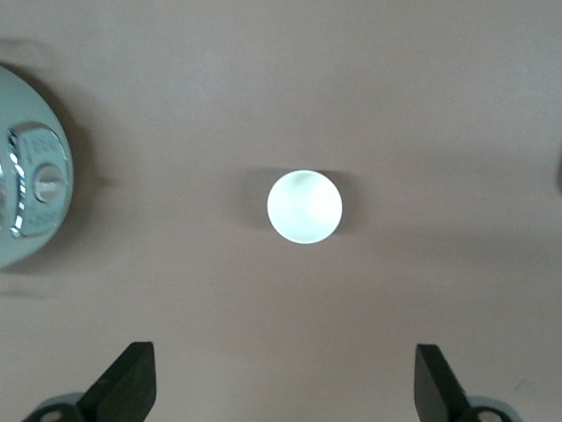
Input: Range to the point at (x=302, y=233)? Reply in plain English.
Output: 465 mm or so.
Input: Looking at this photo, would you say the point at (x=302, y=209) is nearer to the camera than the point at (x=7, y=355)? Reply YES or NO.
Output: YES
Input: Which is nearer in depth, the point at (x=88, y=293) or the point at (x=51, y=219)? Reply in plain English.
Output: Going with the point at (x=51, y=219).
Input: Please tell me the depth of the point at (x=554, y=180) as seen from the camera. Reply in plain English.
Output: Approximately 502 mm.
